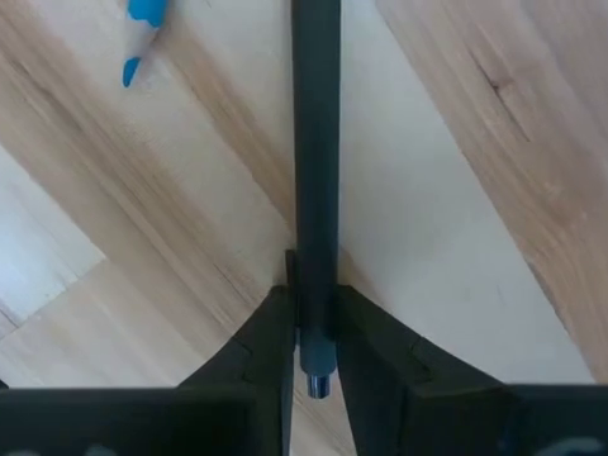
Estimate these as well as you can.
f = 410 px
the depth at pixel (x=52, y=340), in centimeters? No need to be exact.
11
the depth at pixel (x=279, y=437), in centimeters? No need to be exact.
6
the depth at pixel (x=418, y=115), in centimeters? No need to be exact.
9
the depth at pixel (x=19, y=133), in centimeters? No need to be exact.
9
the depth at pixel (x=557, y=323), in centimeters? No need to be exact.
12
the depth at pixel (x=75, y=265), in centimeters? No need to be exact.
10
